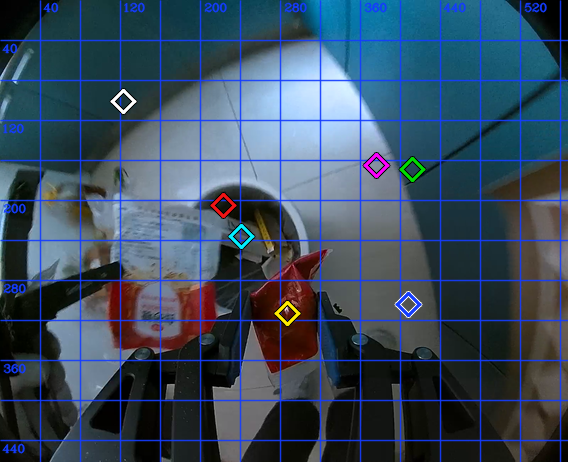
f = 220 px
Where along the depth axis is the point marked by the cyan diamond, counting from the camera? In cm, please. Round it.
43 cm
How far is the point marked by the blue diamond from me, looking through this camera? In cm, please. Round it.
52 cm
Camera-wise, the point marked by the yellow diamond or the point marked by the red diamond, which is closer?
The point marked by the yellow diamond
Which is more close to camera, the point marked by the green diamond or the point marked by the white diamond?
The point marked by the green diamond
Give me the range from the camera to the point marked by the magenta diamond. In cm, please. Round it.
54 cm
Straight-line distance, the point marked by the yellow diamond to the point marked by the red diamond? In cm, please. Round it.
34 cm
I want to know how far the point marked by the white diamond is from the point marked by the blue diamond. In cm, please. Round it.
119 cm
